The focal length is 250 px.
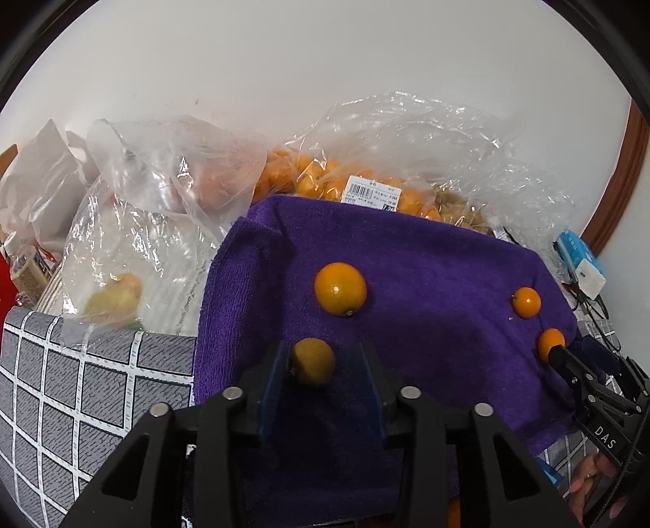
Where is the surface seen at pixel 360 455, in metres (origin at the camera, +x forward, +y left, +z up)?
(0.105, -0.020, -0.089)

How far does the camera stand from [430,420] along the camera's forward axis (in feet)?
0.204

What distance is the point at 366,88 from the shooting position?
0.242 meters

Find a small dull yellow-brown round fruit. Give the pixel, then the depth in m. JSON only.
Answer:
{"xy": [313, 362], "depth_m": 0.117}

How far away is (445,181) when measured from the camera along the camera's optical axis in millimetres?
273

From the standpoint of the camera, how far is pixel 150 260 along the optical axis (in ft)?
0.513

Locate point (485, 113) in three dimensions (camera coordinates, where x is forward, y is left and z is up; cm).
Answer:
(24.0, -23.7, 24.5)

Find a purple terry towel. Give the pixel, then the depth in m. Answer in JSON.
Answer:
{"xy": [427, 260], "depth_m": 0.217}

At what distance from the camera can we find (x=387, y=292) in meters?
0.185

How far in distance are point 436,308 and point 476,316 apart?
0.043 m

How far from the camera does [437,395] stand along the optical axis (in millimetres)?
133

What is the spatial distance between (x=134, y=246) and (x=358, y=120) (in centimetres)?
25.5

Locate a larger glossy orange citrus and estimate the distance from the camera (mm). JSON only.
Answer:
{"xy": [340, 288], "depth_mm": 146}

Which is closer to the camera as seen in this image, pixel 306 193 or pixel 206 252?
pixel 206 252

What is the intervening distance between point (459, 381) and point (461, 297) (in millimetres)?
82

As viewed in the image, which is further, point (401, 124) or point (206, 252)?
point (401, 124)

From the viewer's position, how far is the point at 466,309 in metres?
0.187

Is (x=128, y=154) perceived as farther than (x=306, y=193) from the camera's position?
No

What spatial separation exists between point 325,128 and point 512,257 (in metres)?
0.255

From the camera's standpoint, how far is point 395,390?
78 millimetres
